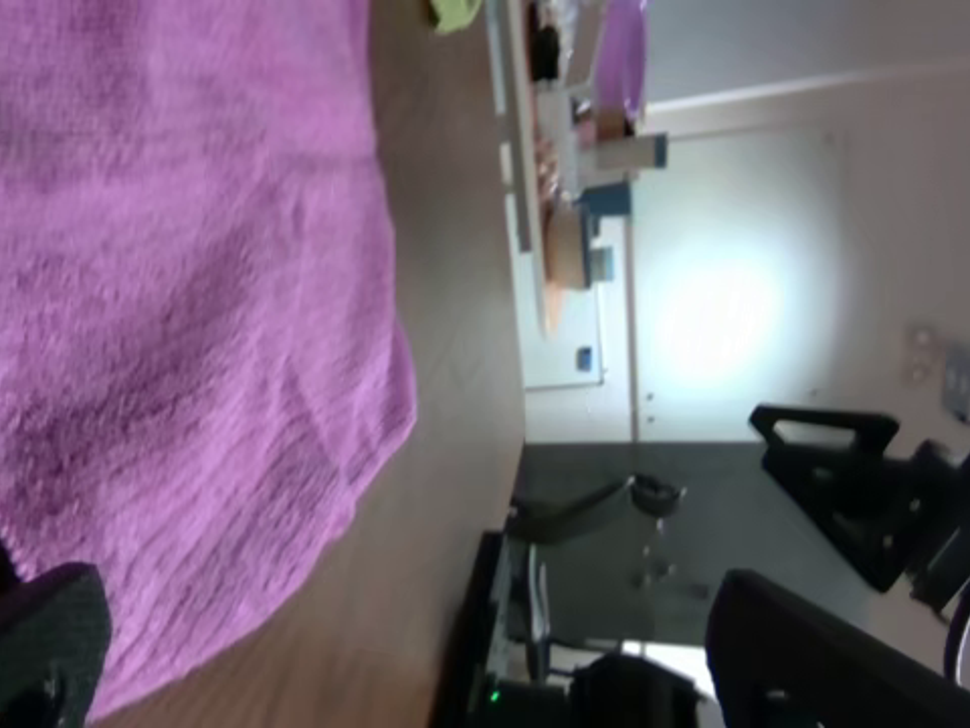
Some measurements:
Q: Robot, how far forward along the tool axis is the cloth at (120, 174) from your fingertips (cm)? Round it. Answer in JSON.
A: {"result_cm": 11}
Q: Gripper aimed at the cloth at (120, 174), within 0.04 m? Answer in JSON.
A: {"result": false}
